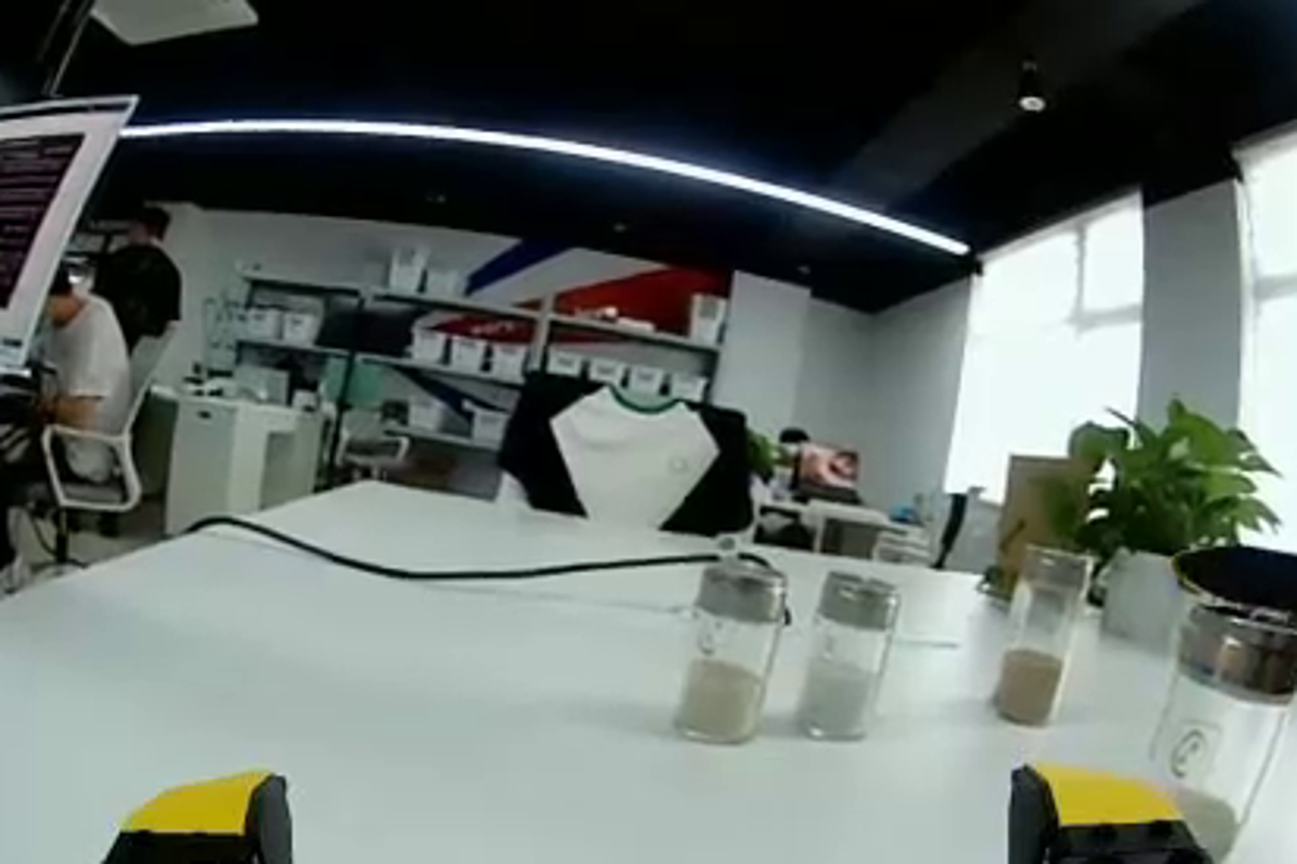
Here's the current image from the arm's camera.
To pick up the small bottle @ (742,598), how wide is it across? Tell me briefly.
40 mm
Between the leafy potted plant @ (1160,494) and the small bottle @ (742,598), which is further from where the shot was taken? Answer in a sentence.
My answer is the leafy potted plant.
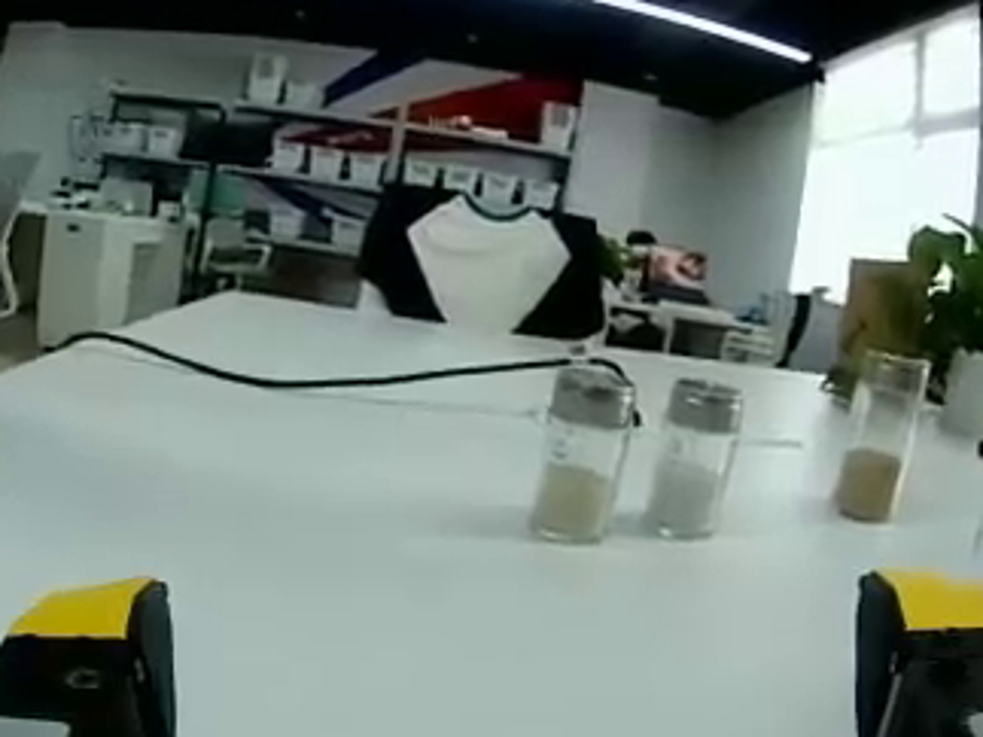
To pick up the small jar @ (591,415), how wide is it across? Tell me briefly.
42 mm
